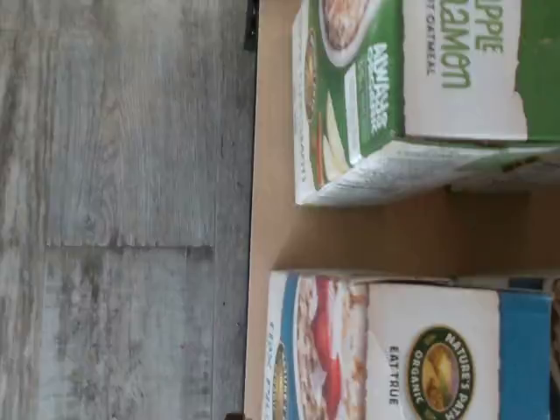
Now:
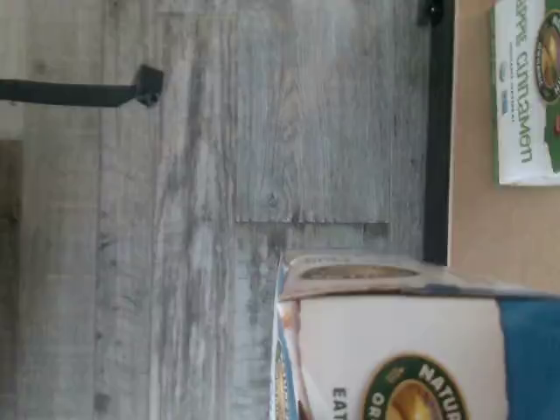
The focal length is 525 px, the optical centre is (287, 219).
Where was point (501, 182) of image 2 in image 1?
[296, 202]
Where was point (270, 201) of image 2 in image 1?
[86, 224]
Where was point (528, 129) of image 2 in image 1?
[303, 148]
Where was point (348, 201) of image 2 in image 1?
[171, 224]
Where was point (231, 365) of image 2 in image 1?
[36, 402]
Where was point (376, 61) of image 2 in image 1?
[203, 83]
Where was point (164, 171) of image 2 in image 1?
out of view
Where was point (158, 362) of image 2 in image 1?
out of view
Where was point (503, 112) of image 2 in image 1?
[295, 132]
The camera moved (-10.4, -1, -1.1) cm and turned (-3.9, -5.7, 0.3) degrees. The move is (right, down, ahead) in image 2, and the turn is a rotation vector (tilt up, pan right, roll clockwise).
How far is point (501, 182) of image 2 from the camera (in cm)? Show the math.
In image 1: (296, 202)
Lens distortion: small
Corrected for the turn = (296, 202) rotated by (3.9, 5.7, -0.3) degrees = (349, 166)
Parallax in x = 349 - 501 = -152 px
Pixels from centre = 349 - 287 = 62 px
Depth = (focal length × move right - pixels from centre × move ahead) / parallax = (525 × (-10.4) - 62 × (-1.1)) / (-152) = (-5460 - (-68.2)) / (-152) = -5391.8 / (-152) = 35.5 cm
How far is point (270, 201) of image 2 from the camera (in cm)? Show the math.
In image 1: (86, 224)
Lens distortion: small
Corrected for the turn = (86, 224) rotated by (3.9, 5.7, -0.3) degrees = (144, 190)
Parallax in x = 144 - 270 = -126 px
Pixels from centre = 144 - 287 = -143 px
Depth = (focal length × move right - pixels from centre × move ahead) / parallax = (525 × (-10.4) - (-143) × (-1.1)) / (-126) = (-5460 - 157.3) / (-126) = -5617.3 / (-126) = 44.6 cm
